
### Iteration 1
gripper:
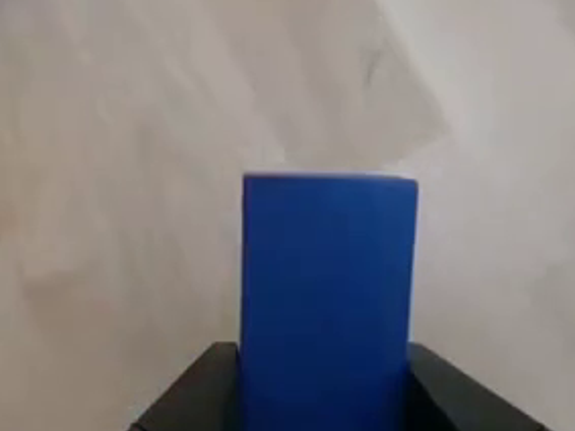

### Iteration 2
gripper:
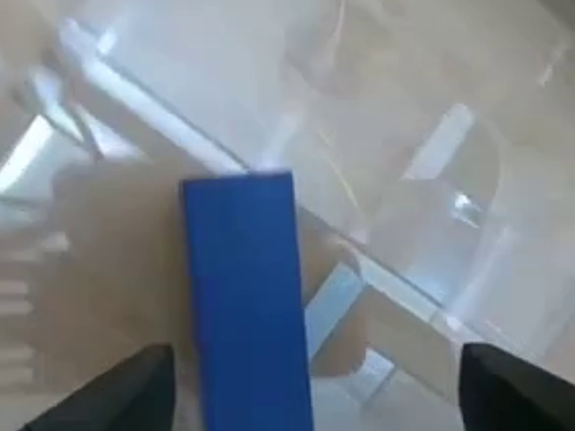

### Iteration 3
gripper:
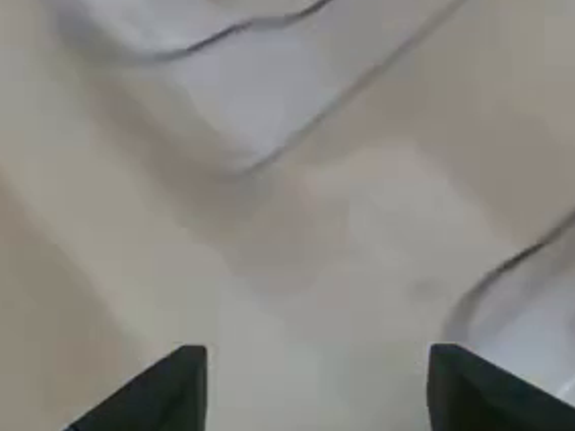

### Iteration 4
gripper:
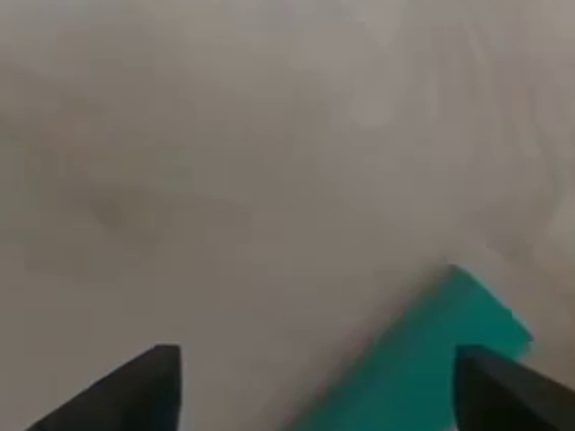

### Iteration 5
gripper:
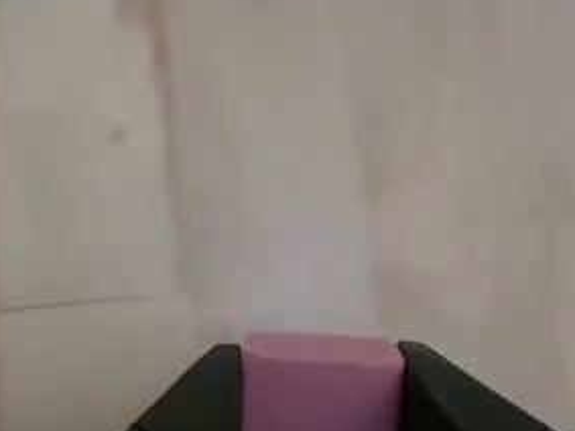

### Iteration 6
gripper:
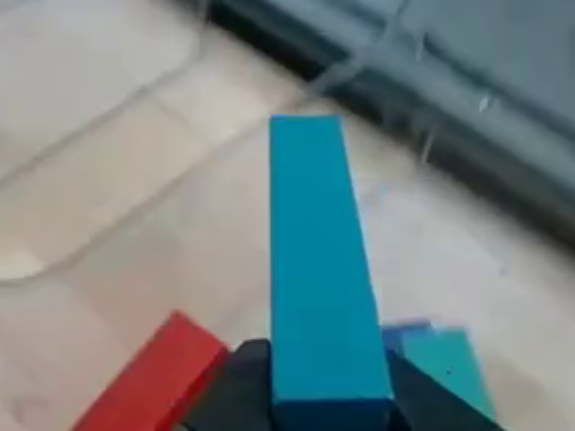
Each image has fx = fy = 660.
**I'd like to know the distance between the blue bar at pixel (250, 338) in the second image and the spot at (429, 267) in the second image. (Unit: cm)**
Approximately 5.9 cm

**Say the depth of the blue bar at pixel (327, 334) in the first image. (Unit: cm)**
Approximately 9.3 cm

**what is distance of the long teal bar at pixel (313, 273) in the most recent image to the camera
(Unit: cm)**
Approximately 9.6 cm

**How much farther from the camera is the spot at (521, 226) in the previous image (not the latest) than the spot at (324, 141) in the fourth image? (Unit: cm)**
3.6 cm

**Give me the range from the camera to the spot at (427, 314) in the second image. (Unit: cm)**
Approximately 17.7 cm

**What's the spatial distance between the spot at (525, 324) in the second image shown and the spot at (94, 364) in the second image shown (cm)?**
Approximately 11.6 cm

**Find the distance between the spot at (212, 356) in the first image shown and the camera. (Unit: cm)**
Approximately 9.6 cm

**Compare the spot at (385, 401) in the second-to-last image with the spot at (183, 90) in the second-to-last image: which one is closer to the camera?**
The spot at (385, 401) in the second-to-last image

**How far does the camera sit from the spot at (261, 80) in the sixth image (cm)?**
Approximately 33.9 cm

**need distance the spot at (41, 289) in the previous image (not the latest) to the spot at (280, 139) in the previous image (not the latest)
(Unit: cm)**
Approximately 7.3 cm

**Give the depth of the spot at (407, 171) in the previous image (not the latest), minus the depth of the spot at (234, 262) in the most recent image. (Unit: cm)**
-8.7 cm

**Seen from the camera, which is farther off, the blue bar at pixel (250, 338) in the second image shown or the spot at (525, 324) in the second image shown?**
The spot at (525, 324) in the second image shown

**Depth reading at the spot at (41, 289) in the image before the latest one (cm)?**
Approximately 15.7 cm

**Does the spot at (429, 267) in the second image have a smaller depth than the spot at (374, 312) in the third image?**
Yes

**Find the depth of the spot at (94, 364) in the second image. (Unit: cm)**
Approximately 15.9 cm

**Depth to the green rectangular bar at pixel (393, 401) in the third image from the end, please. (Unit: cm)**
Approximately 16.4 cm

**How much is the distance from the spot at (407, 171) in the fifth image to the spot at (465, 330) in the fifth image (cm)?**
Approximately 4.5 cm

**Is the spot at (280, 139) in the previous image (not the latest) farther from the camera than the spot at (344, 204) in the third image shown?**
No

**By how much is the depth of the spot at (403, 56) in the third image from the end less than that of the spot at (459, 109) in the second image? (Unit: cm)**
2.9 cm

